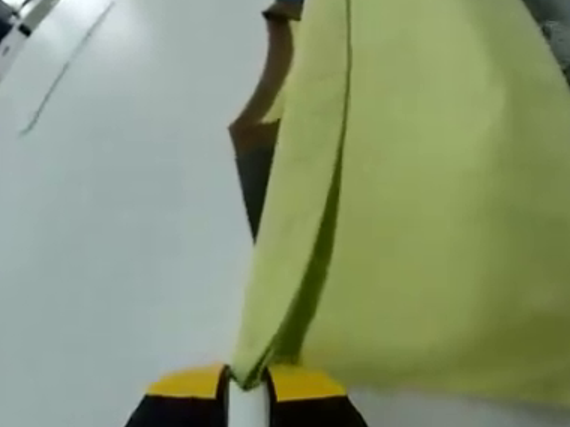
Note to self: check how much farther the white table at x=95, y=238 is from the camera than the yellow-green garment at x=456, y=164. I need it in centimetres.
6.8 centimetres
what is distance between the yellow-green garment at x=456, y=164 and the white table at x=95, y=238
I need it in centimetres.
22.7 centimetres
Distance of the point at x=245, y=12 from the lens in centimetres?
24.6 centimetres
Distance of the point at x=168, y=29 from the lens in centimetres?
28.1 centimetres
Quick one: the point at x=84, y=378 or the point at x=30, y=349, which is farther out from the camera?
the point at x=30, y=349
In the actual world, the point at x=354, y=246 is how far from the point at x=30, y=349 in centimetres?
26.0 centimetres
